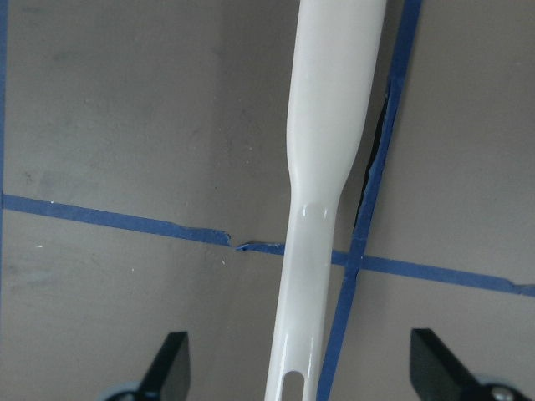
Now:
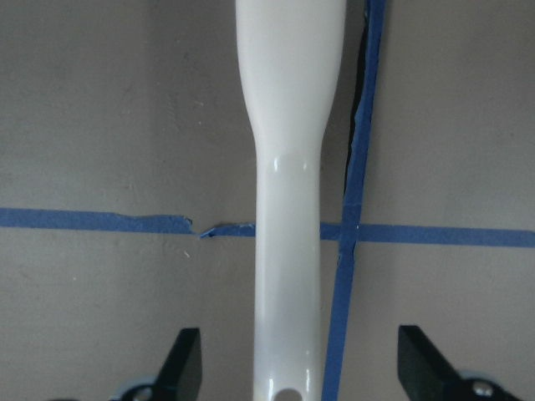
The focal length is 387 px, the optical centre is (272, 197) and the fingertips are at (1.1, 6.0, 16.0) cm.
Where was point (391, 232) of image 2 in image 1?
[388, 265]
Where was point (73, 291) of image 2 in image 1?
[129, 279]
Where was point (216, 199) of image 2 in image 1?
[251, 221]
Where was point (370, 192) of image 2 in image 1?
[375, 231]
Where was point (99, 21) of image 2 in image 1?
[182, 79]
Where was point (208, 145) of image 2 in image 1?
[251, 180]
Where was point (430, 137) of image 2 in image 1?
[428, 194]
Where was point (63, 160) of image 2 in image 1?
[138, 178]
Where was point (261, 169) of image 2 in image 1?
[293, 211]
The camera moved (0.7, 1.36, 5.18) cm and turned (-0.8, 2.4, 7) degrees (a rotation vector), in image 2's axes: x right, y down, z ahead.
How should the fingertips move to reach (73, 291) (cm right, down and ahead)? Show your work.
In image 1: (129, 279)
Lens distortion: small
Without the rotation = (129, 279) rotated by (0.8, -2.4, -7) degrees = (122, 293)
Parallax in x = 122 - 73 = 49 px
Pixels from centre = 122 - 272 = -150 px
Depth = (focal length · move right - pixels from centre · move ahead) / parallax = (387 · 0.7 - (-150) · 5.18) / 49 = (270.9 - (-777)) / 49 = 1047.9 / 49 = 21.4 cm
Right of the camera = (x - centre x) · depth / focal length = (73 - 272) · 21.4 / 387 = -11.0 cm
Down from the camera = (y - centre y) · depth / focal length = (291 - 197) · 21.4 / 387 = 5.2 cm
From the fingertips = (right, down, depth) - fingertips = (-11.0, 5.2, 21.4) - (1.1, 6.0, 16.0) = (-12.1, -0.8, 5.4) cm
Between the fingers? no
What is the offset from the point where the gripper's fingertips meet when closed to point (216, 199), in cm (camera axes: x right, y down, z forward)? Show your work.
In image 1: (251, 221)
Lens distortion: small
Without the rotation = (251, 221) rotated by (0.8, -2.4, -7) degrees = (238, 219)
Parallax in x = 238 - 216 = 22 px
Pixels from centre = 238 - 272 = -34 px
Depth = (focal length · move right - pixels from centre · move ahead) / parallax = (387 · 0.7 - (-34) · 5.18) / 22 = (270.9 - (-176.12)) / 22 = 447.02 / 22 = 20.3 cm
Right of the camera = (x - centre x) · depth / focal length = (216 - 272) · 20.3 / 387 = -2.9 cm
Down from the camera = (y - centre y) · depth / focal length = (199 - 197) · 20.3 / 387 = 0.1 cm
From the fingertips = (right, down, depth) - fingertips = (-2.9, 0.1, 20.3) - (1.1, 6.0, 16.0) = (-4.0, -5.9, 4.3) cm
Between the fingers? no
